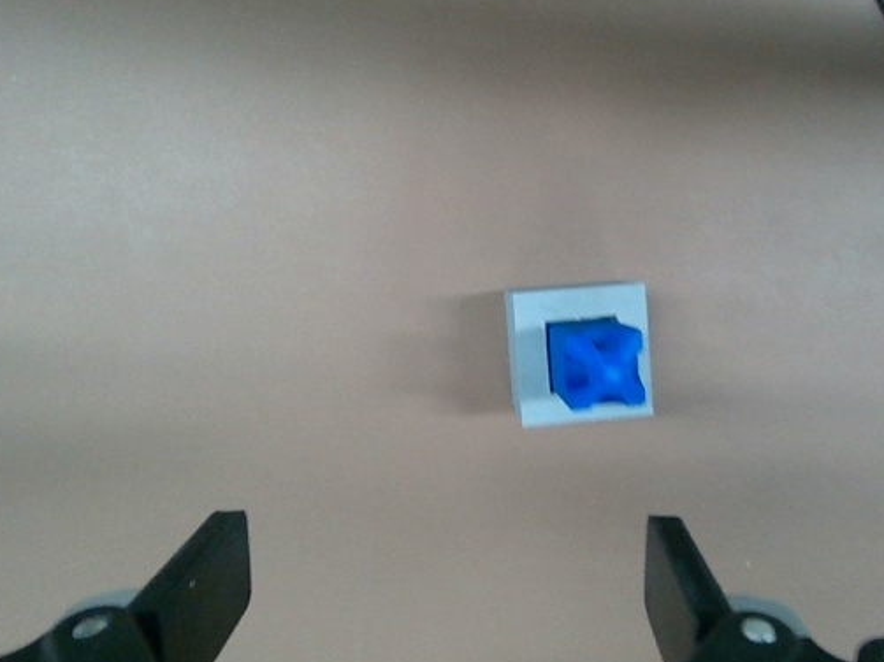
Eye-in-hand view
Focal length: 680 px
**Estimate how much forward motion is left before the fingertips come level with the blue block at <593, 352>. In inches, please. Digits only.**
9.7

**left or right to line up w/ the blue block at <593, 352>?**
right

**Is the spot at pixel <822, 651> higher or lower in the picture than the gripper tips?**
lower

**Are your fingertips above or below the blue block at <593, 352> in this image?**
below

